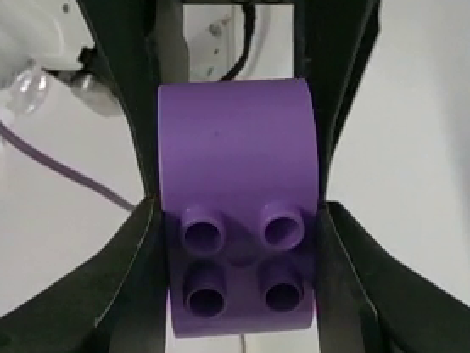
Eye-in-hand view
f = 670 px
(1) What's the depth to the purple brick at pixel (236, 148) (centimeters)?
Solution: roughly 13.1 cm
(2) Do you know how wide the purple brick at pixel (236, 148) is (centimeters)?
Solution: roughly 3.1 cm
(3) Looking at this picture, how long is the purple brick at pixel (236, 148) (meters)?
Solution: roughly 0.054 m
